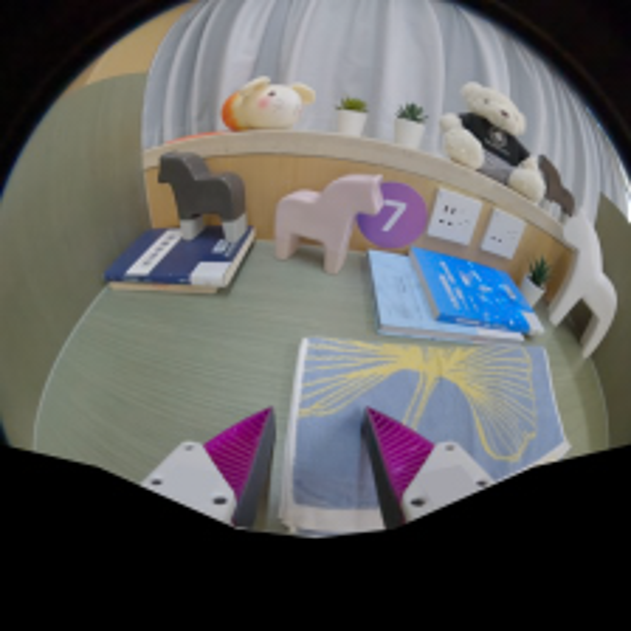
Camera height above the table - 20.3 cm
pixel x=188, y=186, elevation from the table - 12.7 cm
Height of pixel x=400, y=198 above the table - 11.0 cm
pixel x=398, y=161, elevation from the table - 17.0 cm
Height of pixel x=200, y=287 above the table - 1.6 cm
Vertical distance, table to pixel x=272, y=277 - 0.0 cm
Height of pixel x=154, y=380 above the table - 0.0 cm
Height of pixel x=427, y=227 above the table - 7.1 cm
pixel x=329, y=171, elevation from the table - 13.5 cm
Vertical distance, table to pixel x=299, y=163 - 14.3 cm
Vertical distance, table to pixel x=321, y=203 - 10.4 cm
